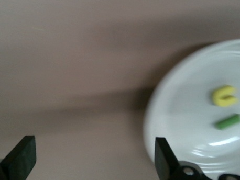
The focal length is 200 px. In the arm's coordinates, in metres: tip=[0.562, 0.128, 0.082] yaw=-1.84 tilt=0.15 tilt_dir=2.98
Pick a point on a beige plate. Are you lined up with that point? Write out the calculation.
Beige plate: at (187, 114)
Where the gripper would land: (99, 98)
Gap right in the picture ~ 0.110 m
Gap up in the picture ~ -0.023 m
Picture right, in the arm's axes = (cos(yaw), sin(yaw)) = (cos(-1.84), sin(-1.84)) = (-0.266, -0.964)
Picture up, in the arm's axes = (-sin(yaw), cos(yaw)) = (0.964, -0.266)
Move = gap right * picture right + gap up * picture up = 0.110 * (-0.266, -0.964) + (-0.023) * (0.964, -0.266) = (-0.051, -0.100) m
Goal = tip + move = (0.562, 0.128) + (-0.051, -0.100) = (0.511, 0.028) m
Distance to move = sqrt((-0.051)**2 + (-0.100)**2) = 0.112 m
Lined up (within 0.02 m)? 0.112 >= 0.02, so no
